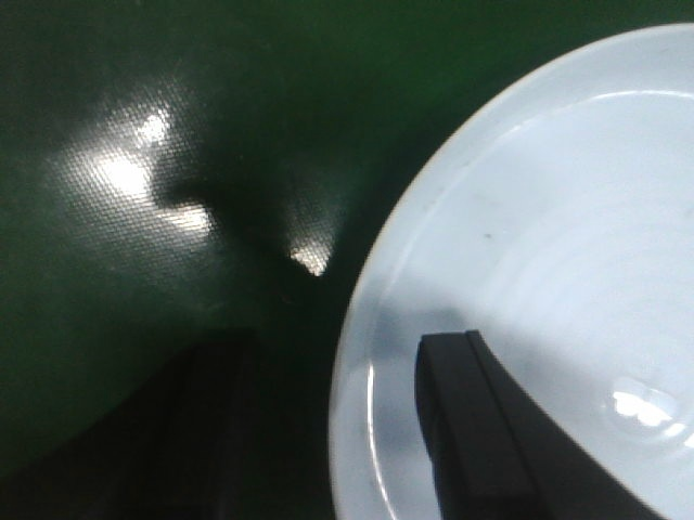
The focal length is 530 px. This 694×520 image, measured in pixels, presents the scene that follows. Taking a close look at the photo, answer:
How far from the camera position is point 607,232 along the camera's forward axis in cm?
15.5

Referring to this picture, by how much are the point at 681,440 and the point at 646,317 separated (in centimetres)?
3.7

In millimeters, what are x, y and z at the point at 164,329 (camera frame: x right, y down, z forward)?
(-42, 23, 132)

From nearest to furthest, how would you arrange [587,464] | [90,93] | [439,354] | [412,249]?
[587,464] < [439,354] < [90,93] < [412,249]

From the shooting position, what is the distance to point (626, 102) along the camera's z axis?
14.9 cm

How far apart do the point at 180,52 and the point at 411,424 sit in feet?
0.365

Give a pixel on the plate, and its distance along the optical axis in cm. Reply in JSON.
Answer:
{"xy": [565, 249], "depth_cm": 15.2}

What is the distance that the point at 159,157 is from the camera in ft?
0.418

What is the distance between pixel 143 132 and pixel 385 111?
0.058 meters

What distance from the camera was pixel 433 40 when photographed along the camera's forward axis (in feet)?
0.432

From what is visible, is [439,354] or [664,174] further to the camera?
[664,174]

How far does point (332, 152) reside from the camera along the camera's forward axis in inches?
5.22

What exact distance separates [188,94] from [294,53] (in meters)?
0.027

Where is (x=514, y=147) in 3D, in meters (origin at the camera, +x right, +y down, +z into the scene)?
(0.050, -0.025, 0.147)

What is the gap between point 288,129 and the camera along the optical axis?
131 millimetres

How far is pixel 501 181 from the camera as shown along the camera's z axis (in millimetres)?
147

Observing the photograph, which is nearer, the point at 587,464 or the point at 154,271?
the point at 587,464

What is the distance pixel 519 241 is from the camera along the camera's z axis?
149mm
